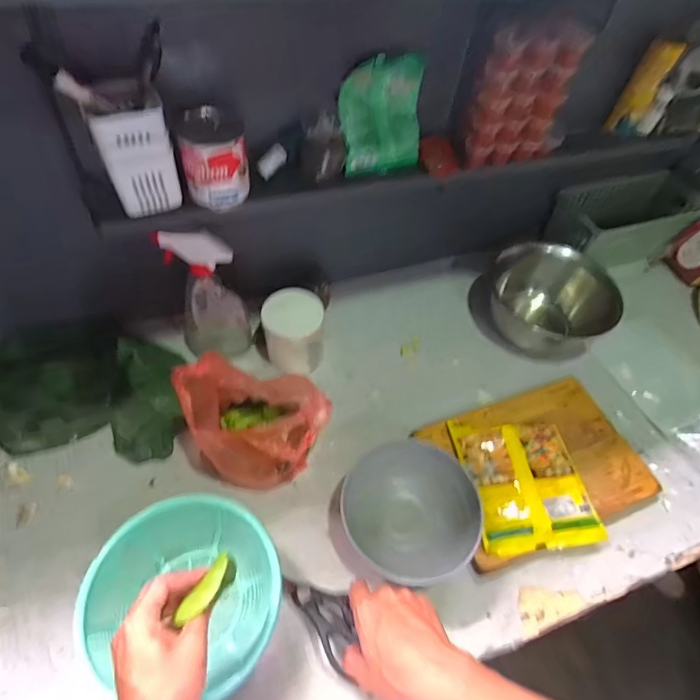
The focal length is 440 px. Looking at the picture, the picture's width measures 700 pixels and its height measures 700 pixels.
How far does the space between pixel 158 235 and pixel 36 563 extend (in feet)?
1.338

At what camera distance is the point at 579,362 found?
734 mm

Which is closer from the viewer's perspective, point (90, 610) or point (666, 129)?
point (90, 610)

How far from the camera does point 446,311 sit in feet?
2.514

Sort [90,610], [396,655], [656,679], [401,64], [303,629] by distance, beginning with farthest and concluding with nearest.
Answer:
1. [656,679]
2. [401,64]
3. [303,629]
4. [90,610]
5. [396,655]

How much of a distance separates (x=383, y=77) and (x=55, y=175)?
1.504ft

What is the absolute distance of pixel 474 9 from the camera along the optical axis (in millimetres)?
535

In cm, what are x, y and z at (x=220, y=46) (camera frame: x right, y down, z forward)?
(-14.7, -34.4, 50.4)

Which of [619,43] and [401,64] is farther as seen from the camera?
[619,43]

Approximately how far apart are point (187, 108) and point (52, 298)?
1.232 ft

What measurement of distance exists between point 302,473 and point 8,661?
357mm

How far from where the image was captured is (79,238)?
0.660 m

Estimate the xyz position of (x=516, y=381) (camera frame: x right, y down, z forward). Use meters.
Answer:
(0.265, 0.051, 0.709)

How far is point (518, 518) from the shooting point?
54.0 centimetres

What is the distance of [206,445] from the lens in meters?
0.486

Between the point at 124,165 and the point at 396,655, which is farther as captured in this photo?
the point at 124,165

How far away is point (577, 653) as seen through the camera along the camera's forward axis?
122.0 centimetres

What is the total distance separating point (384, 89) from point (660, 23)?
0.411 meters

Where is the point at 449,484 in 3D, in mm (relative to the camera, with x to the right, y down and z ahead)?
(123, 165, 547)

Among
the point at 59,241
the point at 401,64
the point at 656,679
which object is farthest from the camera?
the point at 656,679

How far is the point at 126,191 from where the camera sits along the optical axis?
18.90 inches

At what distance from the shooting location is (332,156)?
0.565 m

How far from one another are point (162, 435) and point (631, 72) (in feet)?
2.816
